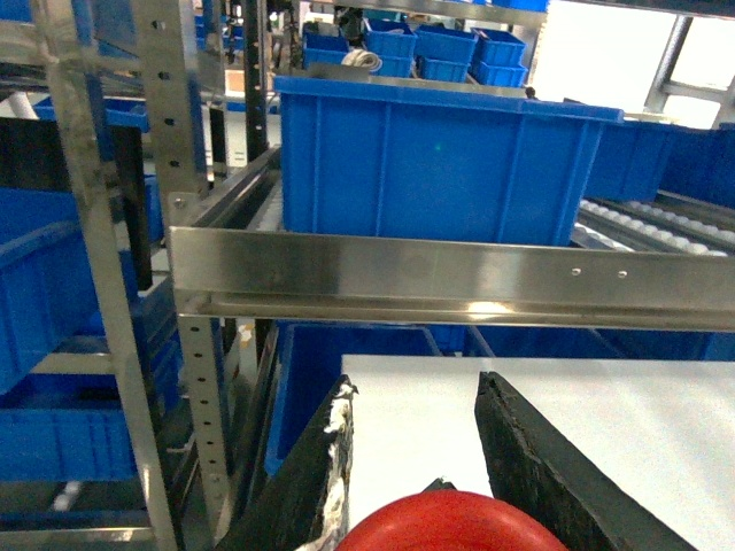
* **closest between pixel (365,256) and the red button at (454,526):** the red button at (454,526)
